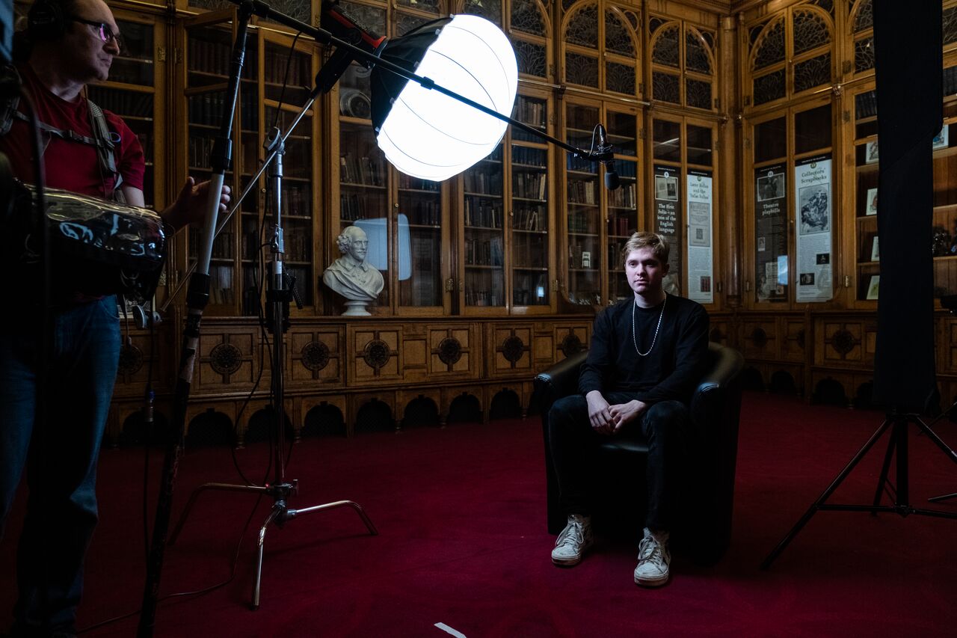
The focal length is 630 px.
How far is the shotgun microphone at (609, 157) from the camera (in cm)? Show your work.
Opposite edges: (599, 124), (614, 190)
Physical span parallel to the image plane ≈ 16.7 cm
Span in the image = √((614 − 599)² + (190 − 124)²) = 68 px
Depth = focal length × physical span / span in the image = 630 × 16.7 / 68 = 154.7 cm
